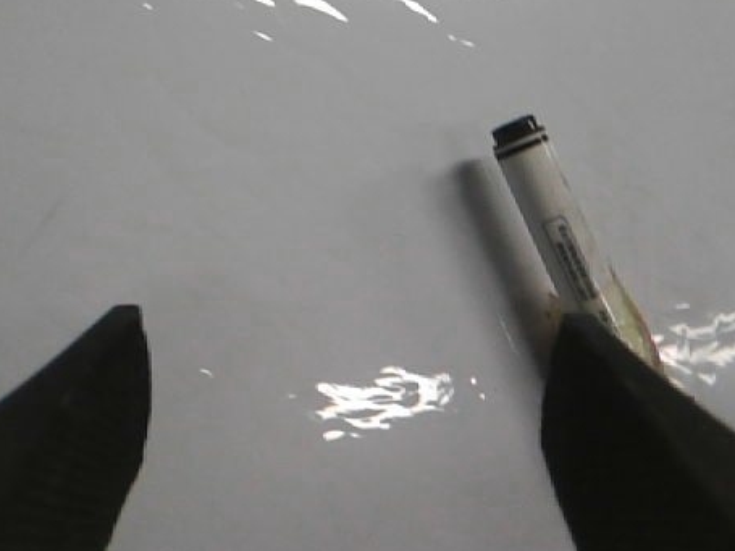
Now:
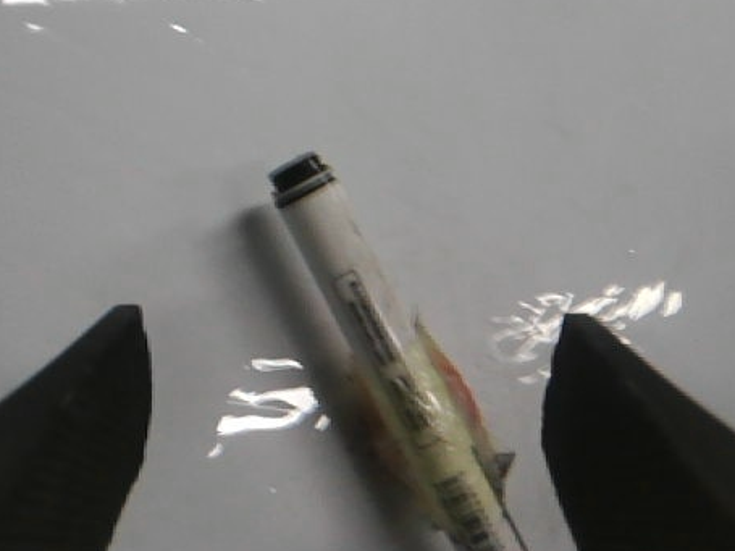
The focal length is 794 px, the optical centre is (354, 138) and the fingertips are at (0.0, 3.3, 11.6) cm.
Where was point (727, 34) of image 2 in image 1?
out of view
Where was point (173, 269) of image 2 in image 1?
[405, 204]
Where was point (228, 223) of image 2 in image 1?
[449, 172]
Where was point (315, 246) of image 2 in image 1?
[529, 193]
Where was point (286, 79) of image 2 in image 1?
[504, 55]
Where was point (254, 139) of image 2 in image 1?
[471, 101]
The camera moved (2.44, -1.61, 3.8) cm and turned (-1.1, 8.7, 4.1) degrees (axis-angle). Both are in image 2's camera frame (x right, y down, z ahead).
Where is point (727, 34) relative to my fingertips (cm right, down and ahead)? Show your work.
In image 1: out of view, so can't triangulate
Depth ≈ 29.6 cm
Right of the camera ≈ 13.7 cm
Down from the camera ≈ -3.8 cm
From the fingertips = (right, down, depth) − fingertips = (13.7, -3.8, 29.6) − (0.0, 3.3, 11.6) = (13.7, -7.1, 18.0) cm
Would the fingertips close on that exact spot? no
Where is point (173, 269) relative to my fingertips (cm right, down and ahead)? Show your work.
In image 1: (405, 204)
Lens distortion: small
Without the rotation = (405, 204) rotated by (1.1, -8.7, -4.1) degrees = (288, 189)
Parallax in x = 288 − 173 = 115 px
Pixels from centre = 288 − 354 = -66 px
Depth = (focal length × move right − pixels from centre × move ahead) ÷ parallax = (794 × 2.44 − (-66) × 3.8) ÷ 115 = (1937.36 − (-250.8)) ÷ 115 = 2188.16 ÷ 115 = 19.0 cm
Right of the camera = (x − centre x) × depth ÷ focal length = (173 − 354) × 19.0 ÷ 794 = -4.3 cm
Down from the camera = (y − centre y) × depth ÷ focal length = (269 − 138) × 19.0 ÷ 794 = 3.1 cm
From the fingertips = (right, down, depth) − fingertips = (-4.3, 3.1, 19.0) − (0.0, 3.3, 11.6) = (-4.3, -0.2, 7.4) cm
Would the fingertips close on that exact spot? no
